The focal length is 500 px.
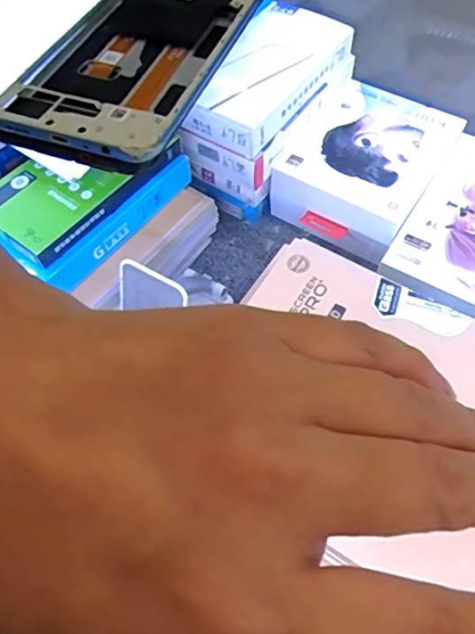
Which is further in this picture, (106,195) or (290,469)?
(106,195)

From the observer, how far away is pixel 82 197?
422 millimetres

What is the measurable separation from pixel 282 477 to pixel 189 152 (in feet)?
1.468

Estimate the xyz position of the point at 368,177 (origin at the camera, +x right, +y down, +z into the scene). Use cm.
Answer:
(12.6, -13.4, 47.5)

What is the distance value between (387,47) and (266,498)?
617mm

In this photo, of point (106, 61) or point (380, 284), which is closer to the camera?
point (106, 61)

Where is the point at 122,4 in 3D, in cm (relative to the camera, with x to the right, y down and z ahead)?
(-5.9, -15.9, 25.1)

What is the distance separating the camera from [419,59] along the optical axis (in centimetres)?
57.0

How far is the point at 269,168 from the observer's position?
487 millimetres

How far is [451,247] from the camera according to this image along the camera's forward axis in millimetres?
451

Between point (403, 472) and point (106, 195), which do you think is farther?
point (106, 195)

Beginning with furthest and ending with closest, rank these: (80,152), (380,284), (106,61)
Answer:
(380,284)
(106,61)
(80,152)

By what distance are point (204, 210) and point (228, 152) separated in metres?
0.061

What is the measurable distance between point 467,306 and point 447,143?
0.188 metres

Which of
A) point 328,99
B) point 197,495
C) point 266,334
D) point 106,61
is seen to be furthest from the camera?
point 328,99

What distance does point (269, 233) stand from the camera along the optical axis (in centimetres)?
54.7

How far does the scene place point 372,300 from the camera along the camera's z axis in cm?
39.8

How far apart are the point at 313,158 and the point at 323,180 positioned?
0.094 feet

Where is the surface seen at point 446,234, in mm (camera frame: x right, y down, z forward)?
(193, -77, 458)

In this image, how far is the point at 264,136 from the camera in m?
0.455

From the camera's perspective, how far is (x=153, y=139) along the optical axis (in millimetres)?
191

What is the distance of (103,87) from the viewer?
22.5 cm
